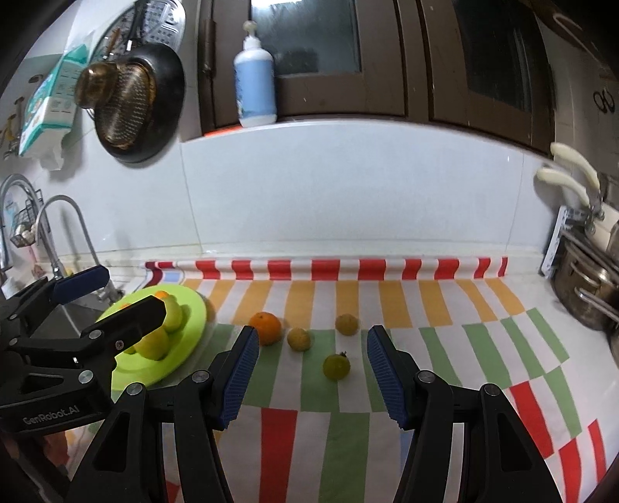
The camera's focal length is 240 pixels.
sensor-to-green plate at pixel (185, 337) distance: 0.271 meters.
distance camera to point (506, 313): 0.275 meters.
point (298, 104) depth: 0.330 meters.
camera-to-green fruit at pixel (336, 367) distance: 0.224 meters.
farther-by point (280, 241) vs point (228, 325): 0.079 meters.
